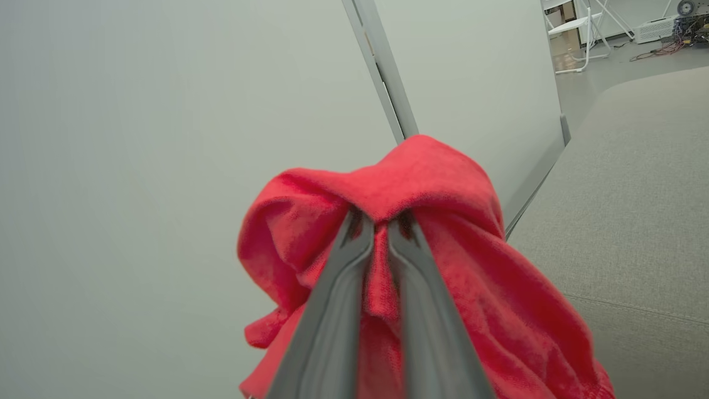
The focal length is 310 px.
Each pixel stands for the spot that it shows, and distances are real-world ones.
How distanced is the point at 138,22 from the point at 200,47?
76 mm

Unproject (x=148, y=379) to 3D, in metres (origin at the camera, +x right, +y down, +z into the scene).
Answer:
(-0.280, 0.246, 0.426)

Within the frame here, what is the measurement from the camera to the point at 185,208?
17.52 inches

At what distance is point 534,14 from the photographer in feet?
3.638

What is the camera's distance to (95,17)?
0.359 m

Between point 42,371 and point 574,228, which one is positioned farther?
point 574,228

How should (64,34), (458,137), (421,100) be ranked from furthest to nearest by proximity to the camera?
(458,137)
(421,100)
(64,34)

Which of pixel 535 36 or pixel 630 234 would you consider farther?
pixel 535 36

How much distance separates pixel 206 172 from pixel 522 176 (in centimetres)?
104.1

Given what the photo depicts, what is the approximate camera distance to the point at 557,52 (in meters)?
3.279

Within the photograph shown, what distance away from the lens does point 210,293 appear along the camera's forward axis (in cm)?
47.2

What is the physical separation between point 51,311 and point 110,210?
5.16 inches

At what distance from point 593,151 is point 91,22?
95.4cm

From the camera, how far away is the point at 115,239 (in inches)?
15.58

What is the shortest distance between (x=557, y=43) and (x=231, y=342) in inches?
165.38

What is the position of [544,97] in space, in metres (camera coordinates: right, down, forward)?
(0.774, -0.418, 1.180)

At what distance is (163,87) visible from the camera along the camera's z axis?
415mm

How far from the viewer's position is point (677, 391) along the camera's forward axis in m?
0.353

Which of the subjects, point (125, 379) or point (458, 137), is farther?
point (458, 137)

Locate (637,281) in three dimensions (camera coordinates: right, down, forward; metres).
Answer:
(0.389, 0.114, 0.392)

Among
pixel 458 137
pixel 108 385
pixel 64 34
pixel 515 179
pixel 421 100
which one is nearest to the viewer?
pixel 64 34

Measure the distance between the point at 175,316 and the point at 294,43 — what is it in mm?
475

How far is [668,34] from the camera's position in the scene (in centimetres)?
240.7
